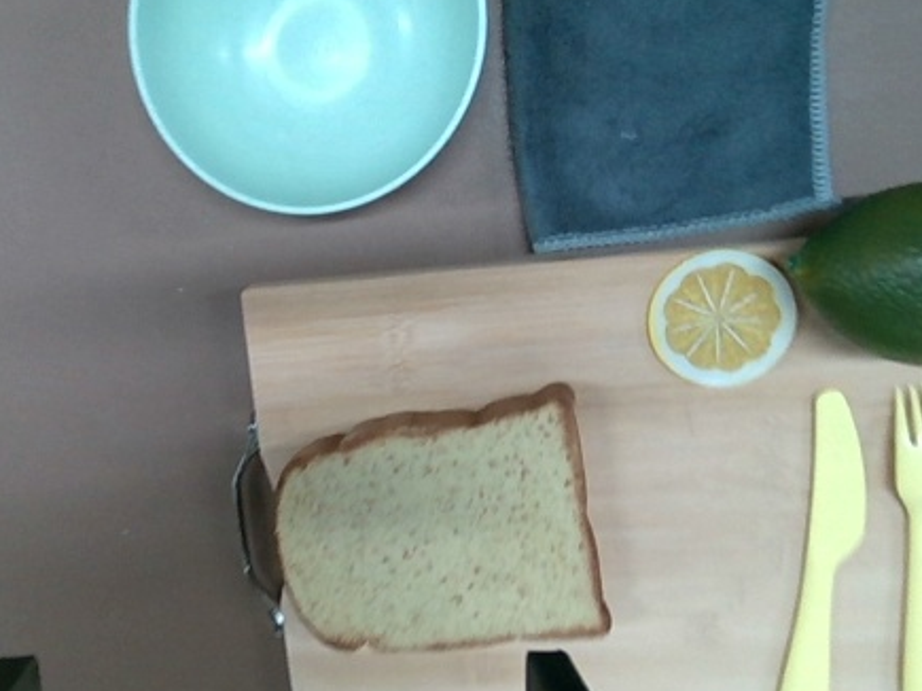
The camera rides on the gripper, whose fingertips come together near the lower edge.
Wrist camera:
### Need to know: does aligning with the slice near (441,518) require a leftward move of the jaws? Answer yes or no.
No.

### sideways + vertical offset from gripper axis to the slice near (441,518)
Go 58 millimetres to the right and 32 millimetres down.

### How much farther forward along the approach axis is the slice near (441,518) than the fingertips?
Something like 200 millimetres.

